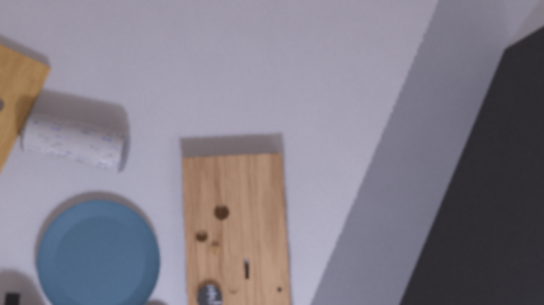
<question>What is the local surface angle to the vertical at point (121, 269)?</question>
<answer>90°</answer>
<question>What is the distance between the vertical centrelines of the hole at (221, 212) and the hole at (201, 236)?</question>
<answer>3.9 centimetres</answer>
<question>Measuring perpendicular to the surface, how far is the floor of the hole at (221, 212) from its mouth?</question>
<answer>2.1 centimetres</answer>
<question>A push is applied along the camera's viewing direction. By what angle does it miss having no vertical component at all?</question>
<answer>85°</answer>
